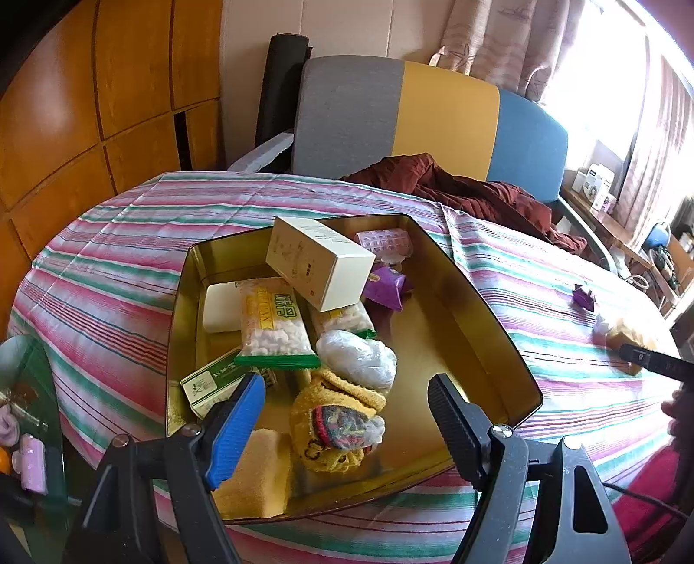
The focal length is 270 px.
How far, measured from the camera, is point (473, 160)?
2.667ft

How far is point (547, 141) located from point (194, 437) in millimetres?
1276

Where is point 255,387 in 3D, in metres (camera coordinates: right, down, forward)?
(-0.040, 0.037, 0.110)

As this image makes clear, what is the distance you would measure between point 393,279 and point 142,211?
529 millimetres

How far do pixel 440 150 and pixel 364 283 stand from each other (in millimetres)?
856

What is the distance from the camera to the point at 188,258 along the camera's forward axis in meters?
0.248

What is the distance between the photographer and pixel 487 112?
2.272 feet

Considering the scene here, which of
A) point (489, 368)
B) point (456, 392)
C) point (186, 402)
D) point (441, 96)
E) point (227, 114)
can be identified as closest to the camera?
point (456, 392)

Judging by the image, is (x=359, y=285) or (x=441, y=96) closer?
(x=359, y=285)

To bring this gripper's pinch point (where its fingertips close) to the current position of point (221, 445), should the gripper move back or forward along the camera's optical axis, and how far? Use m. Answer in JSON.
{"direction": "back", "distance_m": 0.060}

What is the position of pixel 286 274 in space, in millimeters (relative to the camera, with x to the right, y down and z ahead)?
(-56, -28, 248)

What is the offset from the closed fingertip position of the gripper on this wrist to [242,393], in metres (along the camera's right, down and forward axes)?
(-0.042, 0.002, -0.032)

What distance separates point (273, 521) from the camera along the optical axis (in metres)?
0.109

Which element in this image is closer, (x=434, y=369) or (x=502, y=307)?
(x=434, y=369)

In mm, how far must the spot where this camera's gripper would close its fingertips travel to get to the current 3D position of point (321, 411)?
42

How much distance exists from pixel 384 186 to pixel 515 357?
483 mm

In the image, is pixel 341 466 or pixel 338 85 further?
pixel 338 85

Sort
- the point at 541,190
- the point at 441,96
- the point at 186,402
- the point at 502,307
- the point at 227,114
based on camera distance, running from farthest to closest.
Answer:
the point at 227,114 > the point at 541,190 > the point at 441,96 > the point at 502,307 > the point at 186,402

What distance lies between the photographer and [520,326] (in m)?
0.284

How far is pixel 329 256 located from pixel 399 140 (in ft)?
2.833

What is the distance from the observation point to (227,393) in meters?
0.176

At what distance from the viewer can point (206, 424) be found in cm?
7.6

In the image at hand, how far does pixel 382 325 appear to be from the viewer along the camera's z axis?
10.67 inches

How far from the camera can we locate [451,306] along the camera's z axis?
0.279 metres

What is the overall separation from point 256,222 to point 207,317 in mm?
206

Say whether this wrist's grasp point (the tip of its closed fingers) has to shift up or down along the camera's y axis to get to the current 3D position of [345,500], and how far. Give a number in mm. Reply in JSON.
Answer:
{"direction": "down", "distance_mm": 99}

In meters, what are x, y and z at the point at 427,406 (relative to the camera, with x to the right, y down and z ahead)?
(0.072, 0.090, 0.215)
